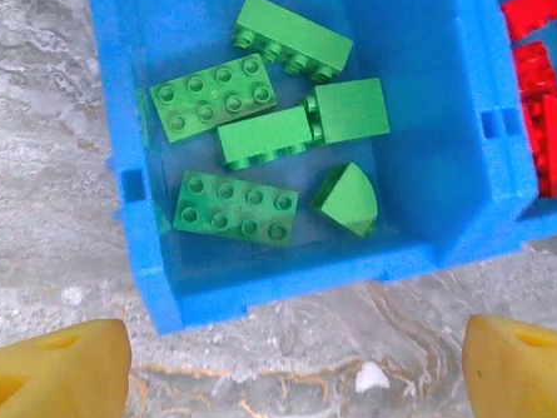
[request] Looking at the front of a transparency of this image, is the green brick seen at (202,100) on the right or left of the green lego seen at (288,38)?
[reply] left
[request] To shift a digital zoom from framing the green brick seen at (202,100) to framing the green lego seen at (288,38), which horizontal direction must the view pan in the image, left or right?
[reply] right
